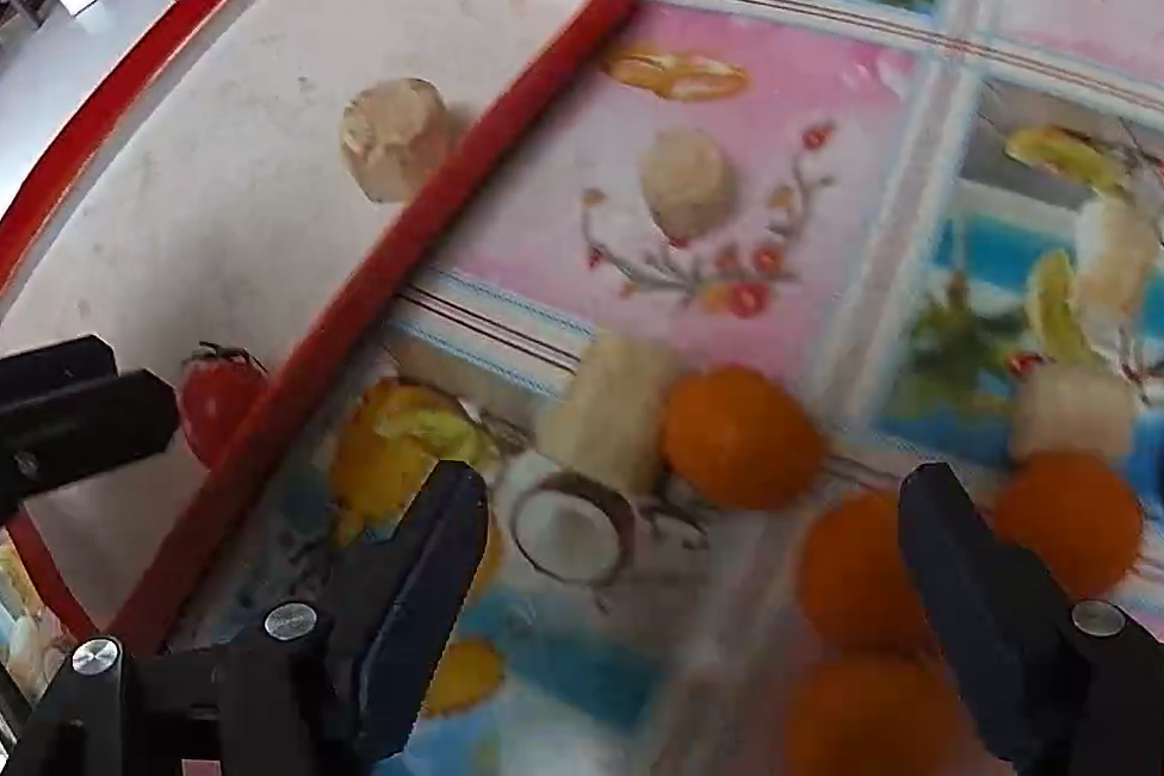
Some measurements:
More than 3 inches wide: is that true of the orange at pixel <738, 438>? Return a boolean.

False

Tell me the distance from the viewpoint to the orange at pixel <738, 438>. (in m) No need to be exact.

0.15 meters

